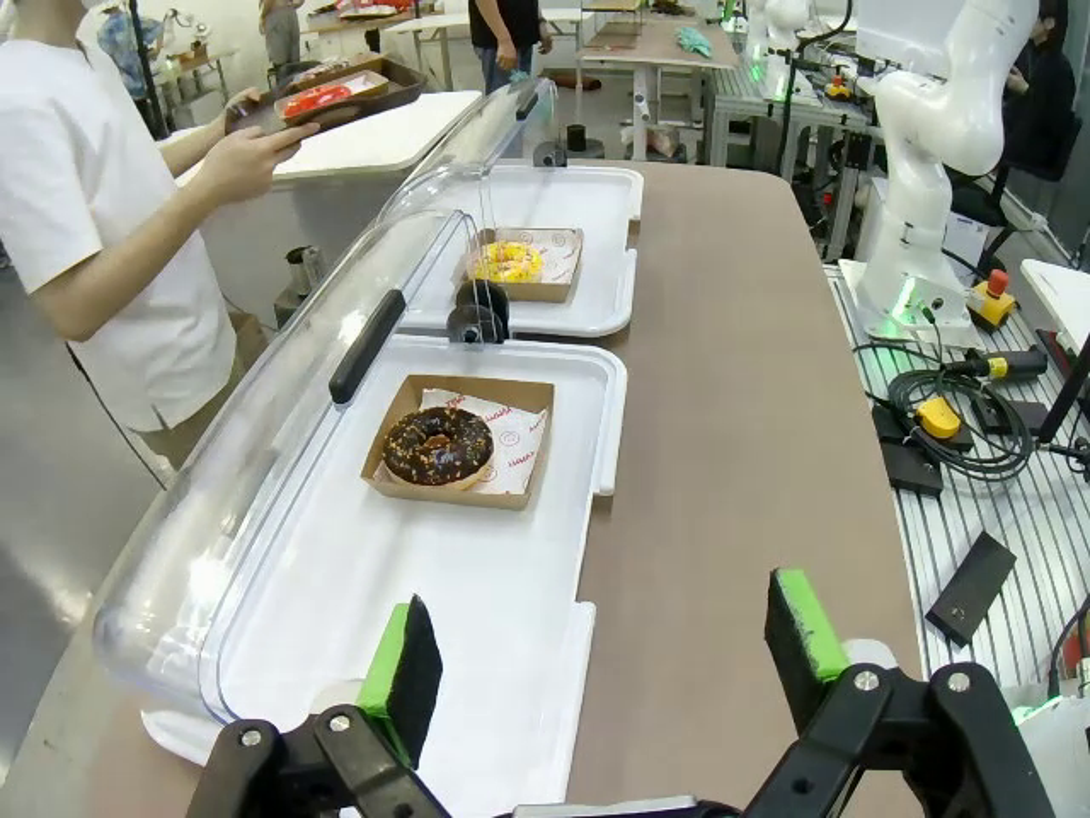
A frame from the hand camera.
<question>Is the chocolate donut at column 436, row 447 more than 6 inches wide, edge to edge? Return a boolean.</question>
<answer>false</answer>
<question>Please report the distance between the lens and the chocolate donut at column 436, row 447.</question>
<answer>~0.511 metres</answer>
